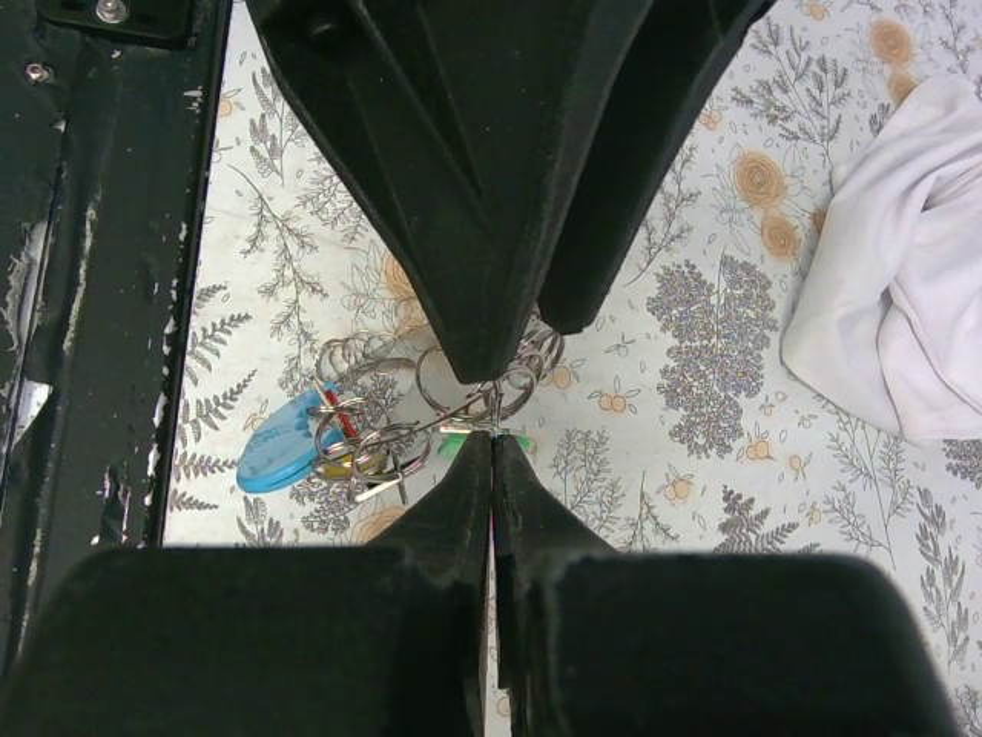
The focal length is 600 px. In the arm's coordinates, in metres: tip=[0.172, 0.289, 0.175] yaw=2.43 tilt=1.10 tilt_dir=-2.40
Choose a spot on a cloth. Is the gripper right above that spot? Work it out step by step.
Cloth: pixel (906, 306)
Going straight down, the gripper lands at: (423, 480)
Gap right in the image ~ 0.297 m
Gap up in the image ~ 0.110 m
Image right, in the arm's axes = (cos(yaw), sin(yaw)) = (cos(2.43), sin(2.43)) = (-0.757, 0.653)
Image up, in the arm's axes = (-sin(yaw), cos(yaw)) = (-0.653, -0.757)
Move = gap right * image right + gap up * image up = 0.297 * (-0.757, 0.653) + 0.110 * (-0.653, -0.757) = (-0.297, 0.111) m
Target = tip + move = (0.172, 0.289) + (-0.297, 0.111) = (-0.125, 0.400) m
Length of the move = sqrt((-0.297)**2 + 0.111**2) = 0.317 m
Lined up (within 0.02 m)? 0.317 >= 0.02, so no
